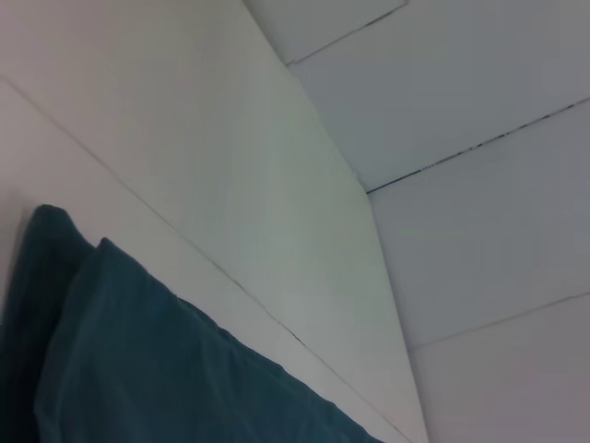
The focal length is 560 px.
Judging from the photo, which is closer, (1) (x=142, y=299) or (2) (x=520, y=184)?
(1) (x=142, y=299)

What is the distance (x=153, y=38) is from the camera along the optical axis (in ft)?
1.708

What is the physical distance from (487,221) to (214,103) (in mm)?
660

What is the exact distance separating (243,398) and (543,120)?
3.066 ft

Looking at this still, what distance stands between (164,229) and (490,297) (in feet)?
2.424

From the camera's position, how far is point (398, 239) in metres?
1.140

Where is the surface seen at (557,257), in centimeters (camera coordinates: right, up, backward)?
(45.5, -5.5, -96.4)

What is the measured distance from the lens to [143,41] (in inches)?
19.61

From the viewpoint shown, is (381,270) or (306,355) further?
(381,270)

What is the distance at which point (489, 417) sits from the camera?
888 millimetres

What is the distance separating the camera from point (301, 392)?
51.3 centimetres

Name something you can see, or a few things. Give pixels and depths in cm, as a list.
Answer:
- smooth white wall (478,83): 104.3 cm

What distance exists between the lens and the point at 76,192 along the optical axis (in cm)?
33.4

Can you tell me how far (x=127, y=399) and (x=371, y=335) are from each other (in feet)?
1.845

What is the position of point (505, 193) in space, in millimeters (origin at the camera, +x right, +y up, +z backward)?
(409, 61, -1071)

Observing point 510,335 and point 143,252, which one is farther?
point 510,335

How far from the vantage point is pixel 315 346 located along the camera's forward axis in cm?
59.5

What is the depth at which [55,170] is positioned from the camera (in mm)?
327
